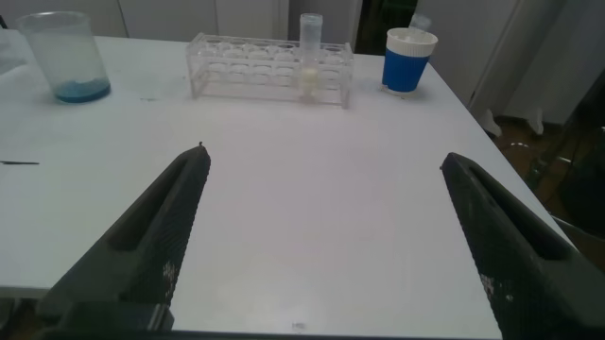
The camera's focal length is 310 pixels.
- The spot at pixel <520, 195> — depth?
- Around 13.3 inches.
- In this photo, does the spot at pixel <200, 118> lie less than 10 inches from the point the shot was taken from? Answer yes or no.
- No
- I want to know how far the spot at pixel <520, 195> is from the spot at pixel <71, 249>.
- 17.6 inches
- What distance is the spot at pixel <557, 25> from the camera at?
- Depth: 60.1 inches.
